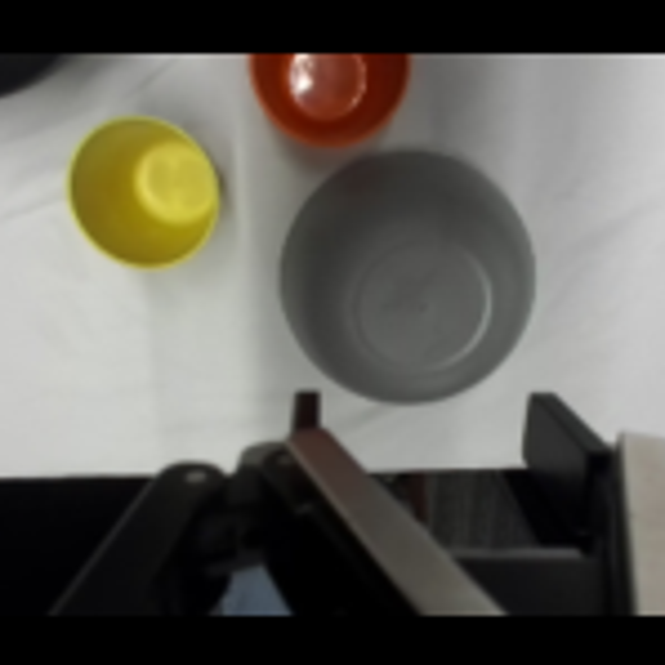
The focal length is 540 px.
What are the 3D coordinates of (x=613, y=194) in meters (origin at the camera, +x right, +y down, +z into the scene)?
(0.192, -0.095, 0.376)

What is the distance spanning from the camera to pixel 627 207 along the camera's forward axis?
0.379 metres

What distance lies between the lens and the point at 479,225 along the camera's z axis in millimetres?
324

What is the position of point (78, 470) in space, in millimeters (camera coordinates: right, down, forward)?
(-203, 111, 424)

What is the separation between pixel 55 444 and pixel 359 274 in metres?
0.278

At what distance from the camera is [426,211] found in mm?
320

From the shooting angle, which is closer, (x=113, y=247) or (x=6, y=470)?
(x=113, y=247)

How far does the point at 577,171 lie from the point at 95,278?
340 mm

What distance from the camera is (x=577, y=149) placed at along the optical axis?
14.40 inches

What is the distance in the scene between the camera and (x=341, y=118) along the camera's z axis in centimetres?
34.9

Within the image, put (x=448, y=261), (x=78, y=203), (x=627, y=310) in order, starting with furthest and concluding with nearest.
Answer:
(x=627, y=310) → (x=448, y=261) → (x=78, y=203)

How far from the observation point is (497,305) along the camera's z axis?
1.081 ft

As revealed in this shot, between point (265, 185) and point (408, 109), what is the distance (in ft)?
0.344

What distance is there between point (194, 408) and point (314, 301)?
0.473 feet

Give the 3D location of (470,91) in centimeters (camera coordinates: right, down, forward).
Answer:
(8.9, -15.5, 35.1)

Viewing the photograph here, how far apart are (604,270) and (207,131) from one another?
0.958ft

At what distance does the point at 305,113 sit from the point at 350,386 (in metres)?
0.178

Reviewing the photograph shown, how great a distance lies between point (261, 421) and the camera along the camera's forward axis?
417 mm

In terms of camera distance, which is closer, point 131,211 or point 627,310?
point 131,211

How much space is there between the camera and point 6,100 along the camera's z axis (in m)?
0.340

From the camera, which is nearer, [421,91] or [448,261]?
[448,261]

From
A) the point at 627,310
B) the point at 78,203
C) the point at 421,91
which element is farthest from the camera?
the point at 627,310

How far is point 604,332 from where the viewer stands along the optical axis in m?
0.407
